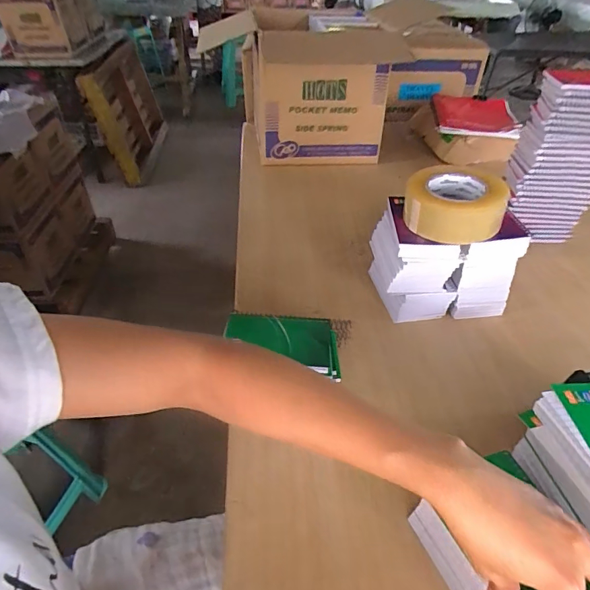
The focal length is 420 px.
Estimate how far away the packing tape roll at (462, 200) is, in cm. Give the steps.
Endpoints: (403, 205), (508, 205)
Physical span ≈ 14.4 cm
Span in pixels = 508 − 403 = 105 px
Distance from the camera = focal length × physical span / span in pixels = 420 × 14.4 / 105 = 57.6 cm
